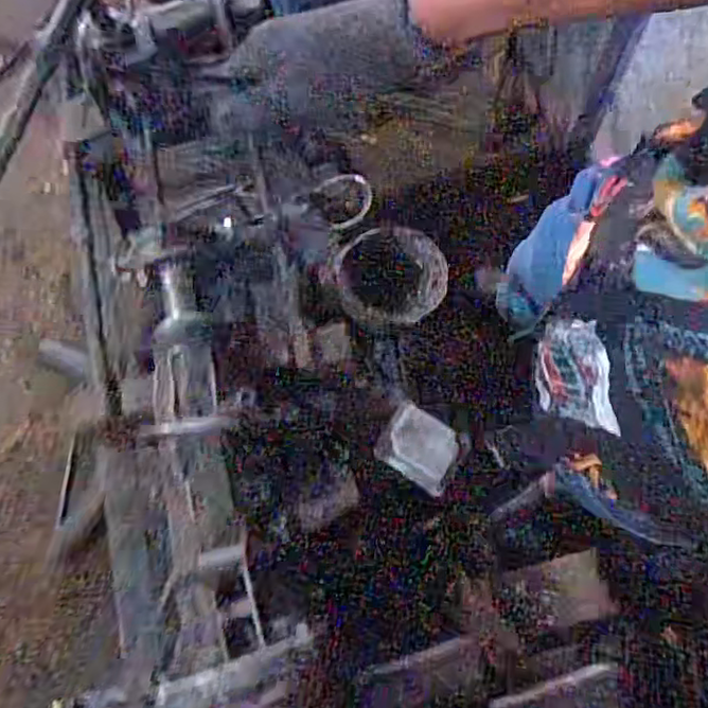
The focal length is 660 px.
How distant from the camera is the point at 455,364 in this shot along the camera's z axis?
2.451 feet

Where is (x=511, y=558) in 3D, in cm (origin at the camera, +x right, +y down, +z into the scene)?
(15.1, 19.3, 64.3)

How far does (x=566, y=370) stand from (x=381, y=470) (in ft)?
0.92

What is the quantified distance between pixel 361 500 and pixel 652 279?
426mm

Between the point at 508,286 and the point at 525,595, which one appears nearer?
the point at 525,595

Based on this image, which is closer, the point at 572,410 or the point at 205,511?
the point at 572,410

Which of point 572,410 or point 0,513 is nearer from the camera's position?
point 572,410

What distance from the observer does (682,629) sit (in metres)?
0.59

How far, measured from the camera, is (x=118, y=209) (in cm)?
75.1

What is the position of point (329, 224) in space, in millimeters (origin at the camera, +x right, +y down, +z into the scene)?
(-28, -153, 777)

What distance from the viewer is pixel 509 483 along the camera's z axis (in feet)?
2.25

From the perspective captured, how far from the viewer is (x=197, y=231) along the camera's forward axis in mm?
730

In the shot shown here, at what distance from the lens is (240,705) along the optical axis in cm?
54.5

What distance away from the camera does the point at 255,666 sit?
55.6 centimetres

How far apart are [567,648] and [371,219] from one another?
0.49 meters

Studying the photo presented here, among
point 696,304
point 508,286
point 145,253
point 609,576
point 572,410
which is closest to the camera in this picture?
point 696,304

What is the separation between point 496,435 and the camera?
2.322 feet

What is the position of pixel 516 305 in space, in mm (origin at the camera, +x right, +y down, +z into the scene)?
(187, -55, 746)

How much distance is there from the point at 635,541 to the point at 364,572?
0.849ft

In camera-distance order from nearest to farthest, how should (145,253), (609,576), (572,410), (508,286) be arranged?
(572,410) → (609,576) → (145,253) → (508,286)

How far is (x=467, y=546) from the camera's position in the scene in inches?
25.73

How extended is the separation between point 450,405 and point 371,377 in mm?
92

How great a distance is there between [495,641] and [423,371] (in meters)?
0.28
